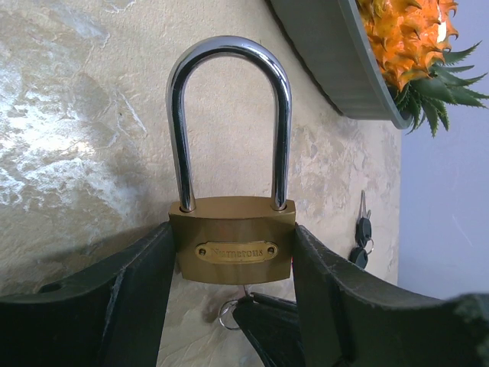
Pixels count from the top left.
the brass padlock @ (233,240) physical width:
47 mm
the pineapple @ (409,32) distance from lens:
212 mm
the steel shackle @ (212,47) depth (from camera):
99 mm
